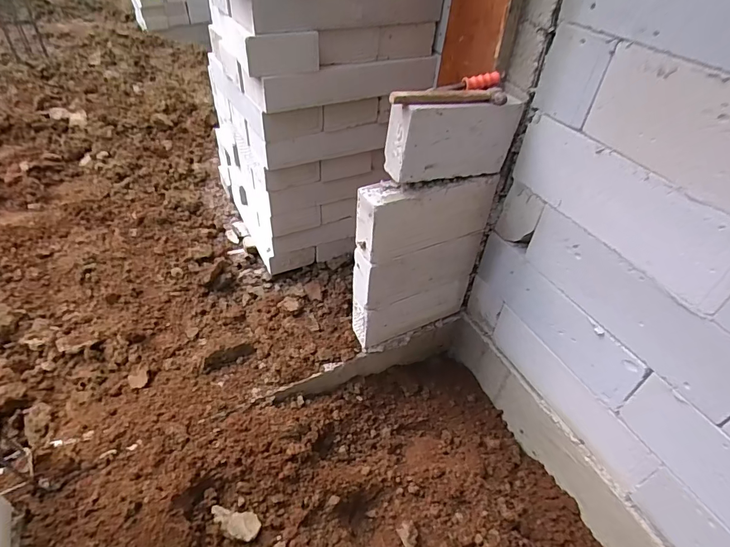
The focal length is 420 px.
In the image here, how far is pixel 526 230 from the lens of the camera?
113.0 centimetres

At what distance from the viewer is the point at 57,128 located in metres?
1.86

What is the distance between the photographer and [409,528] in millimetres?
1145

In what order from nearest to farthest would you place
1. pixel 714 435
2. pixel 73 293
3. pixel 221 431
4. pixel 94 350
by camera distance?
pixel 714 435 < pixel 221 431 < pixel 94 350 < pixel 73 293

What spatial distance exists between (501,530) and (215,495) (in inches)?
30.41

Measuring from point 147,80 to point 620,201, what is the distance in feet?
7.56

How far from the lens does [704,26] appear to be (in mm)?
661

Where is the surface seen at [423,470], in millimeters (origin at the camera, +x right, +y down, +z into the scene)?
(174, 583, 1251)

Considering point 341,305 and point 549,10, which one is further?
point 341,305

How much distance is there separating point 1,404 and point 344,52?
131.3 cm

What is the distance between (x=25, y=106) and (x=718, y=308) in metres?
2.61

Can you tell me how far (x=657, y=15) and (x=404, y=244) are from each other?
0.68 m

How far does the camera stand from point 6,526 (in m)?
0.92

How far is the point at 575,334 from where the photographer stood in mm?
1065

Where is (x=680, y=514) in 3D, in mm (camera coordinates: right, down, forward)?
(700, 534, 936)

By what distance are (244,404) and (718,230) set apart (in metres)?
1.17

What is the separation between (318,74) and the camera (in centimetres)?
109.5

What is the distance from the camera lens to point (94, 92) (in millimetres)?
2096

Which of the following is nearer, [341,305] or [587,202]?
[587,202]

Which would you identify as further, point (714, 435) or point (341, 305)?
point (341, 305)

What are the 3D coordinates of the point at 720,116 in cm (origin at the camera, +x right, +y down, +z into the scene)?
(57.3, -25.2, 68.0)

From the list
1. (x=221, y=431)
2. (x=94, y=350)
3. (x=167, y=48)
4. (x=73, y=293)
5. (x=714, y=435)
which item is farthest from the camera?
(x=167, y=48)

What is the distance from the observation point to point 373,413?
138.0 cm
